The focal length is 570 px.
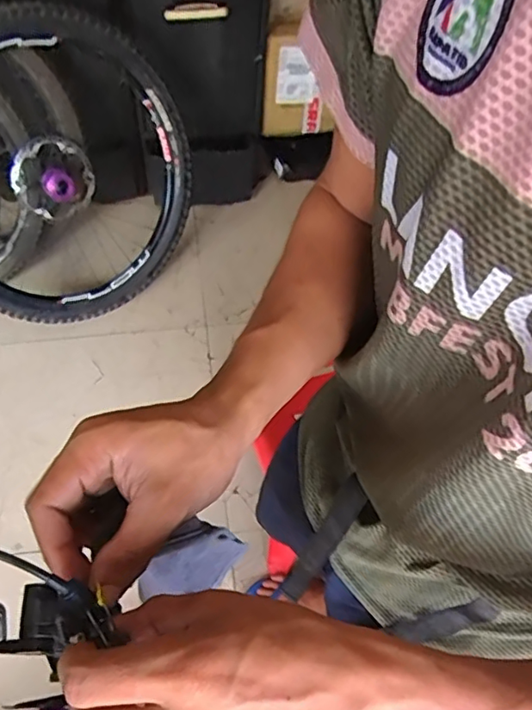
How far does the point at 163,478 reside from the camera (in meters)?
0.28

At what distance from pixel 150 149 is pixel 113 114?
0.20 metres

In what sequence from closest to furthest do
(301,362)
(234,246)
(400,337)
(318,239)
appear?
(400,337), (301,362), (318,239), (234,246)

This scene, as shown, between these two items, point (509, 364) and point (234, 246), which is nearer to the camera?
point (509, 364)

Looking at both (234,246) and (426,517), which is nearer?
(426,517)

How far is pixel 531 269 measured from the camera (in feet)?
0.78

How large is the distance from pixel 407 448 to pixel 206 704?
0.21 metres

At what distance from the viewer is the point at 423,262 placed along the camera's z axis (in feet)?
0.91

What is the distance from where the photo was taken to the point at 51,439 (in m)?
1.43

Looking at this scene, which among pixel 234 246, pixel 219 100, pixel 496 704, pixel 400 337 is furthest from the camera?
pixel 234 246

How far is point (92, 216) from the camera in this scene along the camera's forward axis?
1704mm

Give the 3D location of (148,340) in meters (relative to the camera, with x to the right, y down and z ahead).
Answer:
(-0.327, -0.028, 1.557)

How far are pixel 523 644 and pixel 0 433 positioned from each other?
1323 millimetres

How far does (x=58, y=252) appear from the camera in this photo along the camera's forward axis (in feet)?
5.37

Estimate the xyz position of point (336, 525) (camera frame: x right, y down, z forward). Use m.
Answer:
(0.060, 0.151, 0.489)

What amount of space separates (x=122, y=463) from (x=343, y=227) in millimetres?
235

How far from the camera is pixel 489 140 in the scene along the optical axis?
0.23 m

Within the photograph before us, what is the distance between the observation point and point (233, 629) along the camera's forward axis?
0.729 feet

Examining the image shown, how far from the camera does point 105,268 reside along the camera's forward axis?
169.6 cm

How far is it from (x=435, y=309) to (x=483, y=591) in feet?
0.66

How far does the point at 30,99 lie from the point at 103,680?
140.7 centimetres

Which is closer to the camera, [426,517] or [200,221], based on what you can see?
[426,517]

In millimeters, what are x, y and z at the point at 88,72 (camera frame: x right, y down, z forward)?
(-402, -605, 1353)
